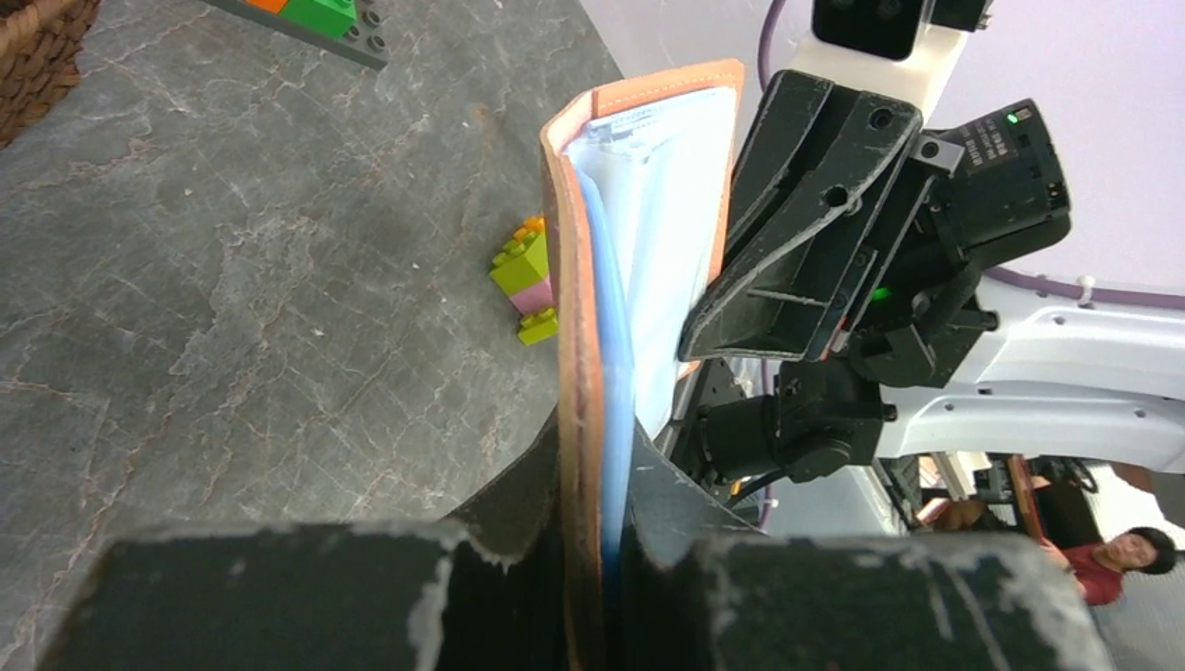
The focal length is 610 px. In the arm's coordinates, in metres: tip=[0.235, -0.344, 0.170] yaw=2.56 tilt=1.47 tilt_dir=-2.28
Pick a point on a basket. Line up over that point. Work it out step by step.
Basket: at (46, 38)
Where the gripper would land: (292, 517)
Error right in the image ≈ -0.125 m
Error up in the image ≈ 0.096 m
Image right, in the arm's axes = (cos(yaw), sin(yaw)) = (cos(2.56), sin(2.56)) = (-0.836, 0.549)
Image up, in the arm's axes = (-sin(yaw), cos(yaw)) = (-0.549, -0.836)
Move = error right × image right + error up × image up = -0.125 × (-0.836, 0.549) + 0.096 × (-0.549, -0.836) = (0.052, -0.149) m
Target = tip + move = (0.235, -0.344) + (0.052, -0.149) = (0.287, -0.493) m
Distance to move = √(0.052² + (-0.149)²) = 0.158 m
Already lined up (within 0.02 m)? 0.158 ≥ 0.02, so no
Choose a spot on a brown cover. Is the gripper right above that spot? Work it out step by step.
Brown cover: at (628, 94)
Where the gripper would land: (292, 517)
Error right in the image ≈ -0.039 m (as if seen from straight overhead; perspective puts the point's pixel right of the landing spot)
Error up in the image ≈ 0.044 m
Image right, in the arm's axes = (cos(yaw), sin(yaw)) = (cos(2.56), sin(2.56)) = (-0.836, 0.549)
Image up, in the arm's axes = (-sin(yaw), cos(yaw)) = (-0.549, -0.836)
Move = error right × image right + error up × image up = -0.039 × (-0.836, 0.549) + 0.044 × (-0.549, -0.836) = (0.008, -0.058) m
Target = tip + move = (0.235, -0.344) + (0.008, -0.058) = (0.243, -0.402) m
Distance to move = √(0.008² + (-0.058)²) = 0.059 m
Lined up (within 0.02 m)? 0.059 ≥ 0.02, so no
